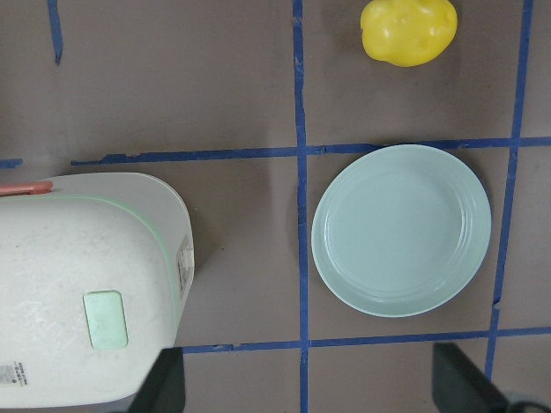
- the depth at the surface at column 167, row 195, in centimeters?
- The camera depth at the surface at column 167, row 195 is 39.6cm.
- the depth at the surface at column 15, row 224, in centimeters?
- The camera depth at the surface at column 15, row 224 is 27.3cm.
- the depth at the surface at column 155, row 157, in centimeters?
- The camera depth at the surface at column 155, row 157 is 44.2cm.
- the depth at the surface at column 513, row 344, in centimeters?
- The camera depth at the surface at column 513, row 344 is 51.6cm.
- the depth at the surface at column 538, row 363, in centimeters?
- The camera depth at the surface at column 538, row 363 is 52.4cm.
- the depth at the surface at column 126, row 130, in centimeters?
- The camera depth at the surface at column 126, row 130 is 43.4cm.
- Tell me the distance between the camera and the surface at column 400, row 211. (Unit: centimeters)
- Seen from the camera, the surface at column 400, row 211 lies at a depth of 45.9cm.
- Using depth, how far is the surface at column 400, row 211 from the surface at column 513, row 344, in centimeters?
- Going straight from the surface at column 400, row 211 to the surface at column 513, row 344 covers 24.2cm.
